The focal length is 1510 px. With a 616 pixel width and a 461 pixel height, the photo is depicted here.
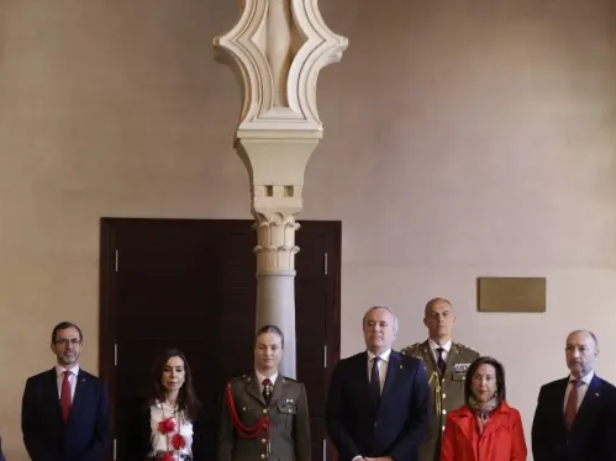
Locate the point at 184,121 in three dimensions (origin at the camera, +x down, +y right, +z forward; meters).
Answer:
(-0.77, -0.88, 10.75)

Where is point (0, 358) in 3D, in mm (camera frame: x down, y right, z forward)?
(888, -2139, 10454)

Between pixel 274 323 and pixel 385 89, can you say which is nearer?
pixel 274 323

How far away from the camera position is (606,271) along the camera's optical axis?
11.0 m

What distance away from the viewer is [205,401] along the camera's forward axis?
1062 centimetres

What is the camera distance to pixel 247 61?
8.44 metres

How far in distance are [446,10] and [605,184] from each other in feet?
5.59

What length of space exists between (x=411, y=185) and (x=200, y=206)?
4.98 ft

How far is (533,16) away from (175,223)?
299 cm

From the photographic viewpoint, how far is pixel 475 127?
36.0 ft

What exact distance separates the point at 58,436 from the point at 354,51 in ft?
13.0

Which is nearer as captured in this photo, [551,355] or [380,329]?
[380,329]

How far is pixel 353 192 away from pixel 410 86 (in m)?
0.87

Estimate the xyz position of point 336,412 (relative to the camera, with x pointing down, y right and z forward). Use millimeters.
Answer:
(961, 150, 7965)

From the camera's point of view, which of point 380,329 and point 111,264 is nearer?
point 380,329

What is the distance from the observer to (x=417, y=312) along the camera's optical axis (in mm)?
10771

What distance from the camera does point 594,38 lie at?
11089 mm

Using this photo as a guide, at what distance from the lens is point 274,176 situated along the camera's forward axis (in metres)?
8.48

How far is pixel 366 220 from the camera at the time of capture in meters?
10.8

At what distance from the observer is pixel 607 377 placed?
10.8m

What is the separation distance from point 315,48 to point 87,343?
3.18 metres
